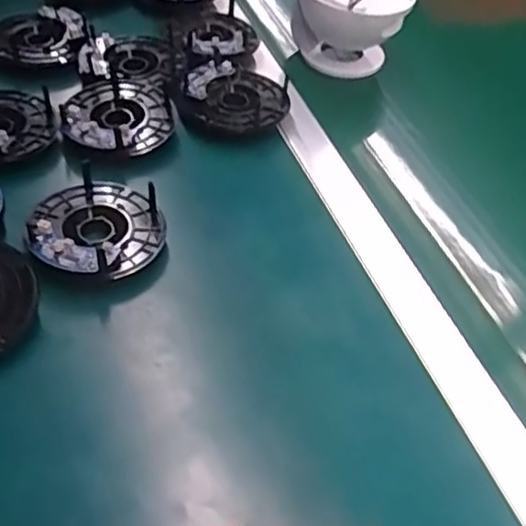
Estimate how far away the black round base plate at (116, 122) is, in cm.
57.7
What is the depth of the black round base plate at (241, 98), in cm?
61.0
